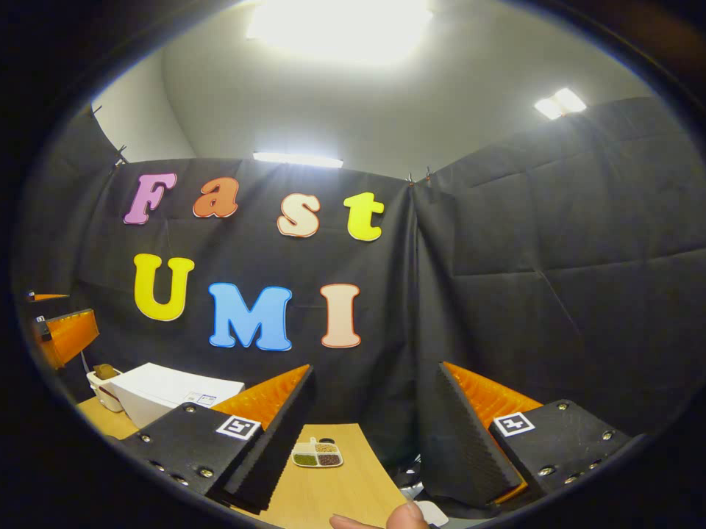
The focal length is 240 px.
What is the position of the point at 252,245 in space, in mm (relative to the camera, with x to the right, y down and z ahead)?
(-423, -94, 926)

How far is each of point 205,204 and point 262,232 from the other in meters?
0.329

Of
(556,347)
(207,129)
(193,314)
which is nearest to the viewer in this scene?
(556,347)

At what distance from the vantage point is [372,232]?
43.23 inches

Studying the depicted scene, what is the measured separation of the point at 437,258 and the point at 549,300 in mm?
519

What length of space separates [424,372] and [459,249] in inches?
21.34

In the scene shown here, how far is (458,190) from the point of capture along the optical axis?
2.757 feet

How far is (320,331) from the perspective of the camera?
90.3 centimetres

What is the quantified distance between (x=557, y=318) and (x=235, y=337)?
1.053m

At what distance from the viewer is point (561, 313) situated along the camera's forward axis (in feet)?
1.240

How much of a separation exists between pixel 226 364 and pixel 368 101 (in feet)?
7.579

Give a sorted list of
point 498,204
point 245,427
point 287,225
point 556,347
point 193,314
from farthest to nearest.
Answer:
1. point 287,225
2. point 193,314
3. point 498,204
4. point 556,347
5. point 245,427

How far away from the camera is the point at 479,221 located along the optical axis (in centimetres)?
70.8

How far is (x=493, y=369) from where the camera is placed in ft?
1.775

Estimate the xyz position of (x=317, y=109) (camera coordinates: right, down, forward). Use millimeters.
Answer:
(-363, -1595, 1696)

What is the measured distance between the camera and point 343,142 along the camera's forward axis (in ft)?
7.167

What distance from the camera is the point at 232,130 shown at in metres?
1.771

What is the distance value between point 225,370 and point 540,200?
4.146ft

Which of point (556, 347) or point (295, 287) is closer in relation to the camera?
point (556, 347)

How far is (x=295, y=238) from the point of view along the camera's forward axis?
39.08 inches

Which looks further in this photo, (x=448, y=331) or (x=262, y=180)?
(x=262, y=180)

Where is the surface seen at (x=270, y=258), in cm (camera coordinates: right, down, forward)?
(-34.4, -3.0, 93.7)

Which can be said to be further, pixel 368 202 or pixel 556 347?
pixel 368 202
